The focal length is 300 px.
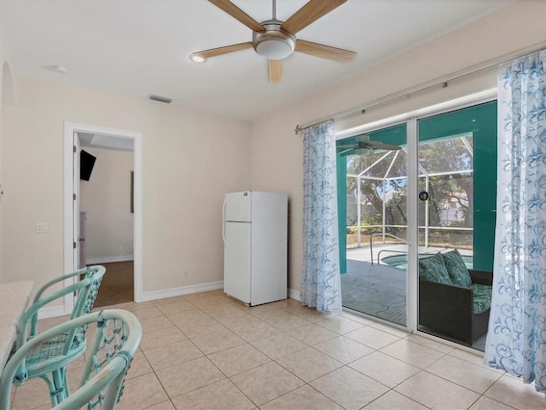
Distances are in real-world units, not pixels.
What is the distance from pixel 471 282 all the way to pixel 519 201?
928 millimetres

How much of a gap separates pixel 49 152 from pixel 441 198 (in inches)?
170

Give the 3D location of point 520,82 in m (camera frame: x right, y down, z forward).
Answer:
(1.74, -0.86, 2.07)

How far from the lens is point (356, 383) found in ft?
7.10

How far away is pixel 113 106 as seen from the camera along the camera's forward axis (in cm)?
401

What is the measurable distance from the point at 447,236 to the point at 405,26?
1.86 meters

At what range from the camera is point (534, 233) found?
6.51 feet

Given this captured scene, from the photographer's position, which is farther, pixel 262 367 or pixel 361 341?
pixel 361 341

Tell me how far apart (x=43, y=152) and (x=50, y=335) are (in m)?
3.44

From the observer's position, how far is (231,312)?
371 cm

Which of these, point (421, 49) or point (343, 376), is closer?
point (343, 376)

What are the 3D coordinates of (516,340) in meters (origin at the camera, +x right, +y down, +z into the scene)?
(1.71, 0.95, 2.06)

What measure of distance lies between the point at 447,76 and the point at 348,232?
76.6 inches

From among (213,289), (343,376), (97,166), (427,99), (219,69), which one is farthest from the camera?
(97,166)

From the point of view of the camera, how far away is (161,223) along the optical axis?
4.37 m

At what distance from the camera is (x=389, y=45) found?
9.03 ft

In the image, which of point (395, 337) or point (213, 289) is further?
point (213, 289)

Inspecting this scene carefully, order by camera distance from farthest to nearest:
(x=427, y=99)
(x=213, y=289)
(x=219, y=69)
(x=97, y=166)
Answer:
(x=97, y=166)
(x=213, y=289)
(x=219, y=69)
(x=427, y=99)

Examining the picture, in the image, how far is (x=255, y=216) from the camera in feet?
12.9

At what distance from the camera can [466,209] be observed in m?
2.58

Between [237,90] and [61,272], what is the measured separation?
3062 mm

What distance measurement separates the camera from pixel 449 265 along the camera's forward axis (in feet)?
9.13

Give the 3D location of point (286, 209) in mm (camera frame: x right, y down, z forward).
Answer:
(199, 62, 4226)
